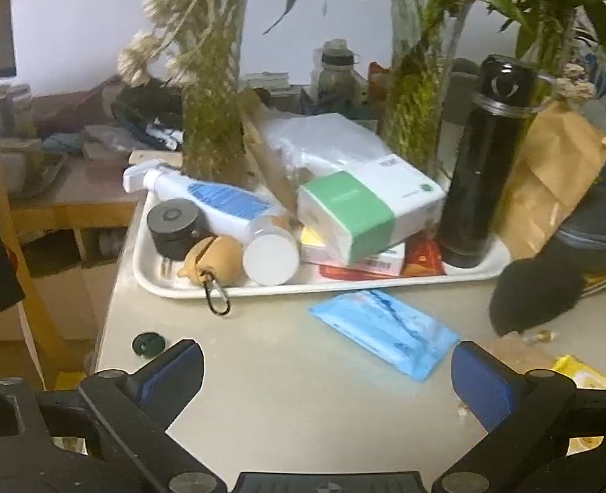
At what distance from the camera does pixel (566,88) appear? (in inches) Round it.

It's about 18in away.

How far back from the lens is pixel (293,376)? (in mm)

The depth is 382mm.

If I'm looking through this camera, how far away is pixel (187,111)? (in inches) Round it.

That's 21in.

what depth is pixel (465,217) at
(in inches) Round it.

19in, roughly.

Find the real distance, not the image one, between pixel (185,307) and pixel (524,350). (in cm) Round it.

Around 33cm, point to point.

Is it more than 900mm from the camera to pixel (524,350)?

No.

